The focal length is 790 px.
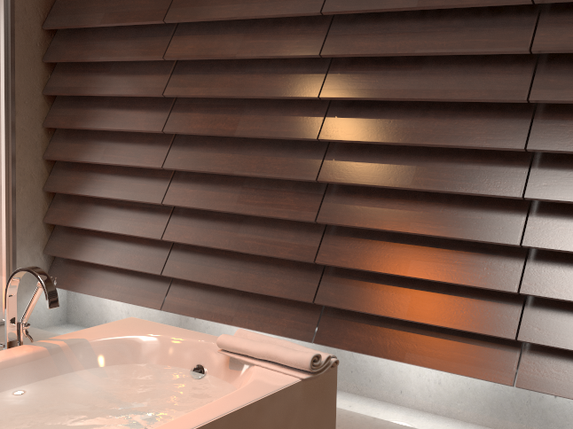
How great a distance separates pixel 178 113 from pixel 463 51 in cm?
165

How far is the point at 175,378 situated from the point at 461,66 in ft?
5.57

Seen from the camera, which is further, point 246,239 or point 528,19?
point 246,239

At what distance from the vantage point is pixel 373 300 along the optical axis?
3496 millimetres

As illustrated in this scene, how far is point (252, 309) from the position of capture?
3.95 metres

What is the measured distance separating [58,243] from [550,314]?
296cm

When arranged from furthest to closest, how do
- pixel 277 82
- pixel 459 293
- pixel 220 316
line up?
1. pixel 220 316
2. pixel 277 82
3. pixel 459 293

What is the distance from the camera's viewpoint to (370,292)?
352cm

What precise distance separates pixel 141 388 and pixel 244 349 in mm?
329

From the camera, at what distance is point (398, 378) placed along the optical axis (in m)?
3.63

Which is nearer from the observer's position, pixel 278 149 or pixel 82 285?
pixel 278 149

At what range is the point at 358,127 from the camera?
3.47m

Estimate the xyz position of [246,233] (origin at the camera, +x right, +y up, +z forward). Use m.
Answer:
(-0.20, -0.09, 3.93)

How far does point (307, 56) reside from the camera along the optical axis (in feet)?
11.7

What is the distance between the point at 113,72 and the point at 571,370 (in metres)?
2.87

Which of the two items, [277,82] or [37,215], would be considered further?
[37,215]

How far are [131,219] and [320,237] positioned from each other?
4.08 ft

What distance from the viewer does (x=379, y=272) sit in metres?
3.44

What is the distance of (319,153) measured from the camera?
365 cm

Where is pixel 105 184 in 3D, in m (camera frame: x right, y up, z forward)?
(-1.01, 0.17, 4.50)

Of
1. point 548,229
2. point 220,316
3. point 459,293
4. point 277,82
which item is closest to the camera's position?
point 548,229

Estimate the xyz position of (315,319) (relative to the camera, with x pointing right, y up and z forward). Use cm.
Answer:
(14, -49, 373)

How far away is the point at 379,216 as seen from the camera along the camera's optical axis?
344 centimetres
